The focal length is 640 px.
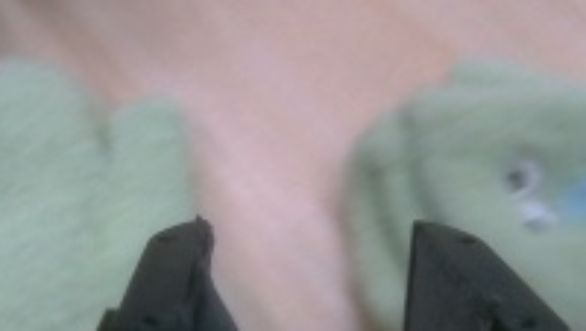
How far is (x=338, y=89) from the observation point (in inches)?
7.36

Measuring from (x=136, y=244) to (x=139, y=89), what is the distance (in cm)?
5.4

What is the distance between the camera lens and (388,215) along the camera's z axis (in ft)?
0.487

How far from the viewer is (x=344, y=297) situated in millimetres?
154

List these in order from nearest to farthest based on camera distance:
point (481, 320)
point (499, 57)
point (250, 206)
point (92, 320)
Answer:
1. point (481, 320)
2. point (92, 320)
3. point (250, 206)
4. point (499, 57)

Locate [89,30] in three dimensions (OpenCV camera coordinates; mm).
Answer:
(-64, -42, 199)

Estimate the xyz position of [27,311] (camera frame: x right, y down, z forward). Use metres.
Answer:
(-0.065, 0.036, 0.149)

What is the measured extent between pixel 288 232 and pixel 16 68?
0.275ft

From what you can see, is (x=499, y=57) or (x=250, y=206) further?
(x=499, y=57)

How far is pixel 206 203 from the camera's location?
0.167 metres

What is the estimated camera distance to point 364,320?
0.493 ft

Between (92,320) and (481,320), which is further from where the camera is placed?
(92,320)

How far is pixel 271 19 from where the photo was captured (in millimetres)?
201

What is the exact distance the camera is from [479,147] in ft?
0.484

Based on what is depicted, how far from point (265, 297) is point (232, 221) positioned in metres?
0.023

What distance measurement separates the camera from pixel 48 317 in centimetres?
14.8

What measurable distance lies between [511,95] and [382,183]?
3.6 cm

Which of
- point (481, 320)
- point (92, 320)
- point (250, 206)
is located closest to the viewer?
point (481, 320)

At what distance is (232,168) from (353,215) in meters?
0.037

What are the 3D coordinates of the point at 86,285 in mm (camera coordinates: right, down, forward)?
(-50, 29, 149)

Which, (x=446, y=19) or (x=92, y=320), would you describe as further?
(x=446, y=19)

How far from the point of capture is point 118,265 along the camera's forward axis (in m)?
0.151

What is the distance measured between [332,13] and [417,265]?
0.119 metres
